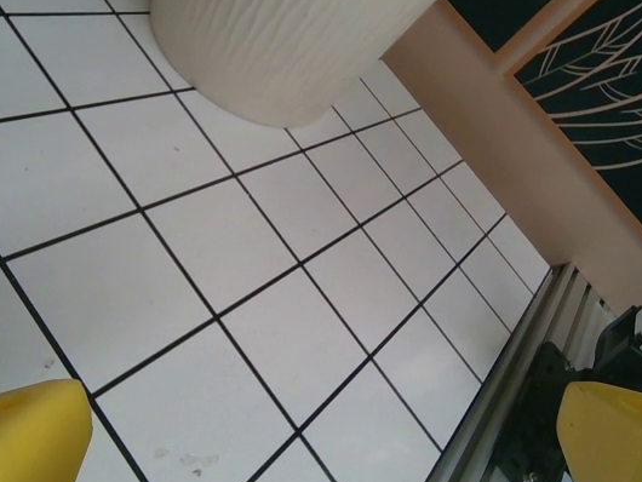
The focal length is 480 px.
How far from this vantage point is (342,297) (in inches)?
16.94

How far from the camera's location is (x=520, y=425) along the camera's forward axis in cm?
46.1

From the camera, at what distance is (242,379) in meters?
0.337

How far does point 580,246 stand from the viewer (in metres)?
0.722

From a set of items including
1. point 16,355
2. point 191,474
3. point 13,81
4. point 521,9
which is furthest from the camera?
point 521,9

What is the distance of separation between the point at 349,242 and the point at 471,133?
38.9cm

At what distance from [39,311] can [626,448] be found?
30.2cm

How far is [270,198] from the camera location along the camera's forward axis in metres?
0.443

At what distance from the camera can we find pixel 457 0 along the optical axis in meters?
0.694

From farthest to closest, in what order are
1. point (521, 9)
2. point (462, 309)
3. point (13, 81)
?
point (521, 9) > point (462, 309) > point (13, 81)

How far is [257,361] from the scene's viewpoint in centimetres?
35.1

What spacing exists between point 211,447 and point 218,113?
300 millimetres

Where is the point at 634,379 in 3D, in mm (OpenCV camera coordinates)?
(263, 116, 402)

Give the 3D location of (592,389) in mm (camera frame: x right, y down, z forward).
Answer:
(49, 27, 86)

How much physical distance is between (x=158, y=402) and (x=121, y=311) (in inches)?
2.50

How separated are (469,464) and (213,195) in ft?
1.039

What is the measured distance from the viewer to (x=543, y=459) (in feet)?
1.476

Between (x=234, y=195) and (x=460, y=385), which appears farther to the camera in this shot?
(x=460, y=385)

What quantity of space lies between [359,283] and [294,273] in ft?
0.229

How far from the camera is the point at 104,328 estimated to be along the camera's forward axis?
302 millimetres

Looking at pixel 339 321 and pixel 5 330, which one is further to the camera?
pixel 339 321

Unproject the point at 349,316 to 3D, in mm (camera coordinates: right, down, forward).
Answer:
(25, 66, 423)
